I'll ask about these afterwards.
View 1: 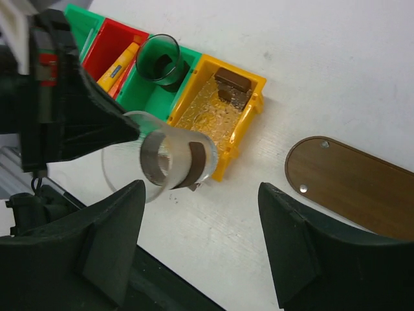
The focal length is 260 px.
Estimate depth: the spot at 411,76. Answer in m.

~0.394 m.

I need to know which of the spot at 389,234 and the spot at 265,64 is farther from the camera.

The spot at 265,64.

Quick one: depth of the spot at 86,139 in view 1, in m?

~0.213 m.

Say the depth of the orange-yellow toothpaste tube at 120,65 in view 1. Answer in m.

~0.538 m.

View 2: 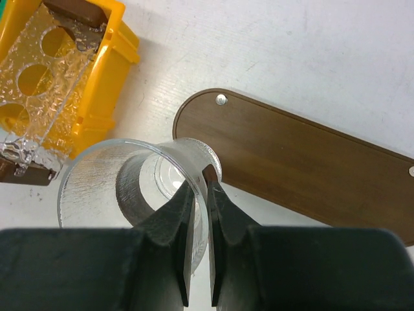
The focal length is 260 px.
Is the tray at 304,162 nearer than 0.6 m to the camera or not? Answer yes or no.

Yes.

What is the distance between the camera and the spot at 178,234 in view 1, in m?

~0.483 m.

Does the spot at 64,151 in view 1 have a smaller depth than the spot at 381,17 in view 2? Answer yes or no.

Yes.

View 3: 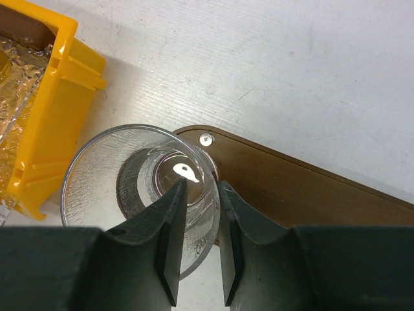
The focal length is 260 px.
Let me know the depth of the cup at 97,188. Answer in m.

~0.179 m.

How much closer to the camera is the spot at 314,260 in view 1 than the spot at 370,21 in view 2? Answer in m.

0.221 m.

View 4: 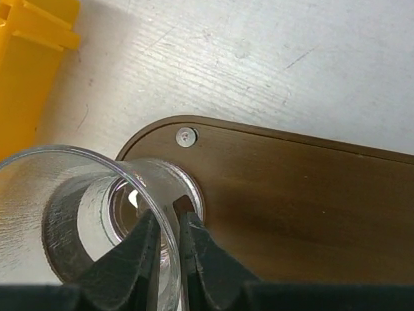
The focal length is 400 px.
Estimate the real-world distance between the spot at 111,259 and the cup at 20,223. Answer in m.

~0.085 m.

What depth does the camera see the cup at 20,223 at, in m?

~0.157 m.

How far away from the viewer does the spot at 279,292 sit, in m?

~0.034 m.

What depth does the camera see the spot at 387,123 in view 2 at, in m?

~0.294 m.

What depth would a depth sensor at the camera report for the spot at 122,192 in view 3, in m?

~0.202 m.

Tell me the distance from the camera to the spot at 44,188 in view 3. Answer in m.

~0.229 m.

